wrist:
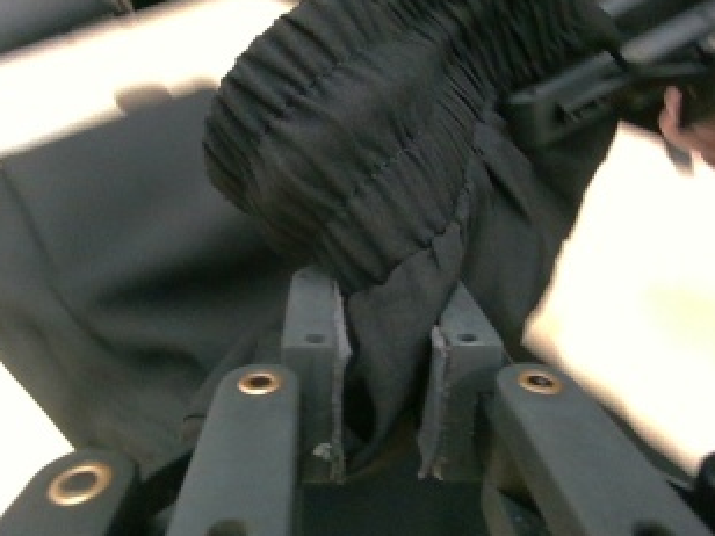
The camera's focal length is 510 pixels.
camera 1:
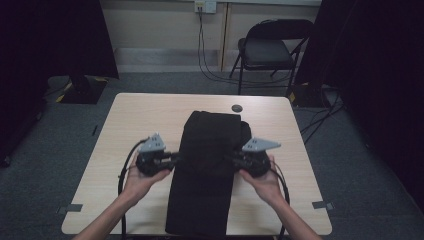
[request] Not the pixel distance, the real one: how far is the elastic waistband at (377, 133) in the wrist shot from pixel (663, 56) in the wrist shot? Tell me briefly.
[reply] Estimated: 13.3 cm.
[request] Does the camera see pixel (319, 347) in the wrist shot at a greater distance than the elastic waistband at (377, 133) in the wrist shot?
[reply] No
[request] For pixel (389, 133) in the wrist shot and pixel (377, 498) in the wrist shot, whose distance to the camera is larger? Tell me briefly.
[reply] Pixel (377, 498) in the wrist shot, by depth.
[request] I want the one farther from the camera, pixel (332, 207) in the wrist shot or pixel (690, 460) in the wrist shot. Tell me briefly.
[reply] Pixel (690, 460) in the wrist shot is deeper.
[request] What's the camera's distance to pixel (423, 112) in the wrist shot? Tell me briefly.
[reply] Somewhere near 11.3 cm.
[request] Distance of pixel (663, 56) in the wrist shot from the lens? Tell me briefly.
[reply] 17.7 cm from the camera.
